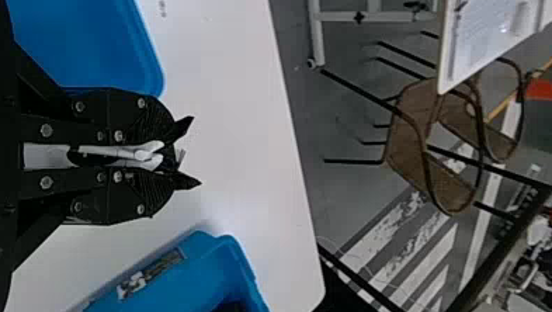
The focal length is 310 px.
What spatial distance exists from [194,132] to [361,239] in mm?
2401

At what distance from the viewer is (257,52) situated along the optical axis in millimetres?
423

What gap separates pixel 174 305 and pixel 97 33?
1.362 ft

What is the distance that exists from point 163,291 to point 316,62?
122.6 centimetres

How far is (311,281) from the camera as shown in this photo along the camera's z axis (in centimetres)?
73.9

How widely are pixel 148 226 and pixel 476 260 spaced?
22.783ft

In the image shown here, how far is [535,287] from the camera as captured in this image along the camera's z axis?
673.2 cm

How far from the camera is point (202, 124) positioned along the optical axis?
41.0cm

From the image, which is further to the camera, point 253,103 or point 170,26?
point 253,103

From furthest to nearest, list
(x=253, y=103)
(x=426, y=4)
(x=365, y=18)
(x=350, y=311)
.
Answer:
(x=426, y=4) > (x=350, y=311) > (x=365, y=18) > (x=253, y=103)

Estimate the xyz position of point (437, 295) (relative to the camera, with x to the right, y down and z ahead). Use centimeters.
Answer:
(260.0, 225.6, 486.9)

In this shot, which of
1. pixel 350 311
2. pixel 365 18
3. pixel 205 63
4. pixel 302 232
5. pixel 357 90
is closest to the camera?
pixel 205 63

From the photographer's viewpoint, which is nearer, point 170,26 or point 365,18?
point 170,26

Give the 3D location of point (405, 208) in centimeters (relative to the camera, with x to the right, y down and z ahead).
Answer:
(122.7, 50.2, 288.7)

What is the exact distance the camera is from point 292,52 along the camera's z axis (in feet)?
4.664

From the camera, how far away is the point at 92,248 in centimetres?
37.3

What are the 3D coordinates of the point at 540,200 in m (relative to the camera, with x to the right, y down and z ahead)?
(1.381, 0.232, 1.583)

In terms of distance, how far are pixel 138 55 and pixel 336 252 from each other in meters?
2.324

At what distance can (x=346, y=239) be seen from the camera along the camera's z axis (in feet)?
7.816

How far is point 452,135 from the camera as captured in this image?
3067 mm

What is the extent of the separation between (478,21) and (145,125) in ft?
3.568

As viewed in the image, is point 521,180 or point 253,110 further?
point 521,180

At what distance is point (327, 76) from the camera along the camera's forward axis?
1547 millimetres
